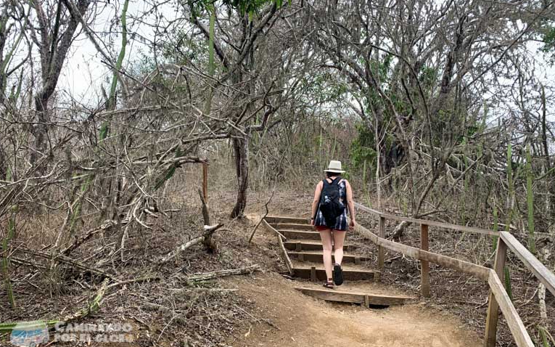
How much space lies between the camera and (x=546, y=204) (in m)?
5.54

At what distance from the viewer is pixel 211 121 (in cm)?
593

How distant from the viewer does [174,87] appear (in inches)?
228

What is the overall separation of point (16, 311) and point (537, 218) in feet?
18.7

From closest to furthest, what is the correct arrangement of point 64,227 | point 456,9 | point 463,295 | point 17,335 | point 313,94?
point 17,335 → point 64,227 → point 463,295 → point 456,9 → point 313,94

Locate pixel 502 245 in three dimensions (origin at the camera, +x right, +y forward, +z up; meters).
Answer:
(1.80, 3.58, -0.57)

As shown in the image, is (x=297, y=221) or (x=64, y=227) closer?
(x=64, y=227)

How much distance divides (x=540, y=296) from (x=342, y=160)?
32.0ft

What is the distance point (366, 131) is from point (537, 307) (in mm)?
8533

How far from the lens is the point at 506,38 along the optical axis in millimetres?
7597

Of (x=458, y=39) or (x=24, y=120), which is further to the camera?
(x=458, y=39)

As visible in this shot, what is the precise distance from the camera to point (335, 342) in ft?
13.5

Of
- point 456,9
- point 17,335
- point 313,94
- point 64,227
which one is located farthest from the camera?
point 313,94

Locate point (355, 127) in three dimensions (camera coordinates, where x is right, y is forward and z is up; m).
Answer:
(2.32, 13.25, 1.36)

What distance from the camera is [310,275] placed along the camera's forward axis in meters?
6.59

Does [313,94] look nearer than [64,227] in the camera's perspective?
No

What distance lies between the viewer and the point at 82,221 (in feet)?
14.9

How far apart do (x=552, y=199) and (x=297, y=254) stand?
3772 millimetres

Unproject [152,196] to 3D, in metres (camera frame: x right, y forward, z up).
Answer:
(-1.21, 4.34, -0.22)

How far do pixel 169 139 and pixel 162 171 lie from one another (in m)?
0.67

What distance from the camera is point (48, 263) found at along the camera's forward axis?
367 centimetres

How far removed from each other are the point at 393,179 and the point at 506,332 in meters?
5.23

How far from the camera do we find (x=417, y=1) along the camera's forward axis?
24.2 feet
